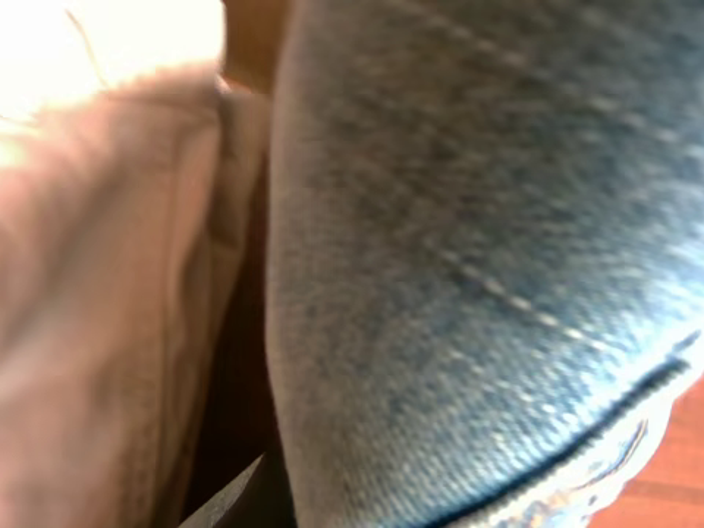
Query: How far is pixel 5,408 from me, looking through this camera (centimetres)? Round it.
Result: About 17 cm.
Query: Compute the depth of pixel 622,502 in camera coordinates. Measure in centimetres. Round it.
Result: About 30 cm.
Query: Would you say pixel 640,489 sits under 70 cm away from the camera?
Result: Yes.
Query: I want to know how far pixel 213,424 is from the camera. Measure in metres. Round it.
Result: About 0.21 m.
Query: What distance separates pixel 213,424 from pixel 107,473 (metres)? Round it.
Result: About 0.04 m.
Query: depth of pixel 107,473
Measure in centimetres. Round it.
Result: About 18 cm.
